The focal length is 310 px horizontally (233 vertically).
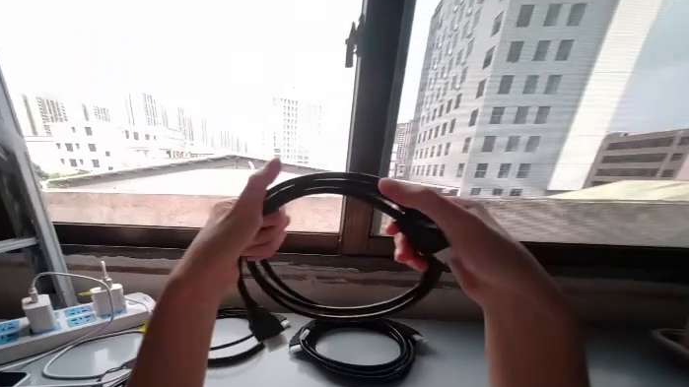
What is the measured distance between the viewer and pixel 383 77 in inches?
20.49

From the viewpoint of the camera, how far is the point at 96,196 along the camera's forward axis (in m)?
2.059

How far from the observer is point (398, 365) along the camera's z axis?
34.3 cm

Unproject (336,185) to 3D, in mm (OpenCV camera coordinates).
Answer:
(-6, -6, 206)

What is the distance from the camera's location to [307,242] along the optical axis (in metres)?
0.543

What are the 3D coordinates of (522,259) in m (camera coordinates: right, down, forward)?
(0.091, 0.046, 0.171)

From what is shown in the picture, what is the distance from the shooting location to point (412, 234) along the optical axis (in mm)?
191

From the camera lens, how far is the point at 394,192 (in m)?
0.180

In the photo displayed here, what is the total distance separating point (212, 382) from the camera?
1.076ft

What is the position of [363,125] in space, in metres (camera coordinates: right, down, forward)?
(0.024, -0.130, 0.526)

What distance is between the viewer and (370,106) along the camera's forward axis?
1.724ft

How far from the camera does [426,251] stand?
0.192 metres
